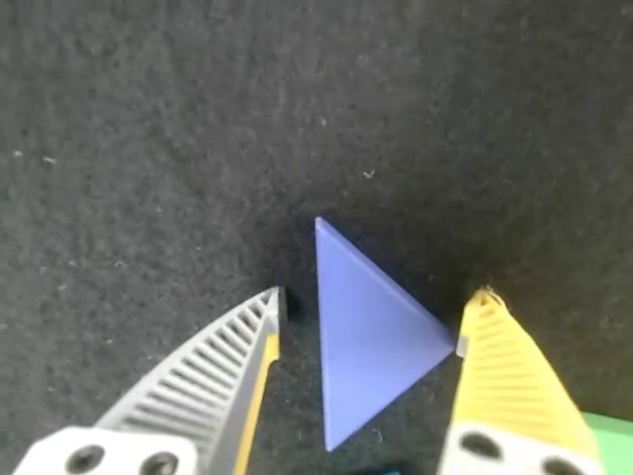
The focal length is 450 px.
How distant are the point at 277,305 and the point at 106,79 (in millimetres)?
64

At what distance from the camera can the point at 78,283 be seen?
0.379 ft

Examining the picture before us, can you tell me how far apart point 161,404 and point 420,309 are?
66 mm

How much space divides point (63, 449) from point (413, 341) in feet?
0.263

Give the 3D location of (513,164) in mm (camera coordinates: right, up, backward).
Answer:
(49, 16, -108)

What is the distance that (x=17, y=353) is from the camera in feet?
0.404

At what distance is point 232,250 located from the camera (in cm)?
11.3

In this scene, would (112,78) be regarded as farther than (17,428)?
No

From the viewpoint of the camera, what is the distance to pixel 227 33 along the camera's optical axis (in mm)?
97

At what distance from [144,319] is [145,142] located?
4.7 cm

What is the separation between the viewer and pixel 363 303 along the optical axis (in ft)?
0.370

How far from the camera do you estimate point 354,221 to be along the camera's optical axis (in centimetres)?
11.1

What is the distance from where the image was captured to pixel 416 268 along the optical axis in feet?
0.379

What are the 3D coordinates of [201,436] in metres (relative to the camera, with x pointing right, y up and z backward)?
(-0.018, -0.035, -0.077)

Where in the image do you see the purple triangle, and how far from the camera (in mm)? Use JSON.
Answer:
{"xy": [368, 337], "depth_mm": 115}

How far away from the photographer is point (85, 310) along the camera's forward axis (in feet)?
0.389

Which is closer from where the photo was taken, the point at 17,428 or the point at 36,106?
the point at 36,106
